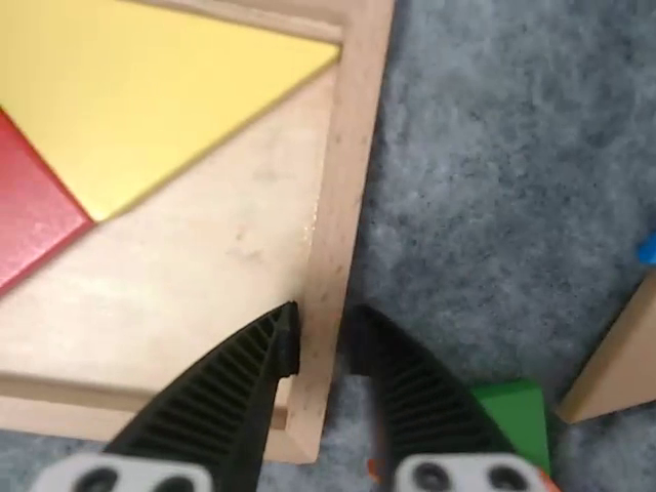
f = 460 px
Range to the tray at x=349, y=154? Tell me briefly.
The camera depth at the tray at x=349, y=154 is 4.3in.
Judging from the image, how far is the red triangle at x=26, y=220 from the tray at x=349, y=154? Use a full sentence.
The estimated distance from the tray at x=349, y=154 to the red triangle at x=26, y=220 is 3.0in.
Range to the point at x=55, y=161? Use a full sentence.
The z-distance from the camera to the point at x=55, y=161 is 4.2in.
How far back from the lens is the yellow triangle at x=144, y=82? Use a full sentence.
In camera coordinates, the yellow triangle at x=144, y=82 has a depth of 4.1in.
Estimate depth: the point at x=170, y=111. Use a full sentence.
Relative to the camera, the point at x=170, y=111 sits at a depth of 4.1in.
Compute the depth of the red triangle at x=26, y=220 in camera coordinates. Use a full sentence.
Seen from the camera, the red triangle at x=26, y=220 lies at a depth of 4.3in.
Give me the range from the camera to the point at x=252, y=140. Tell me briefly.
The camera depth at the point at x=252, y=140 is 4.5in.
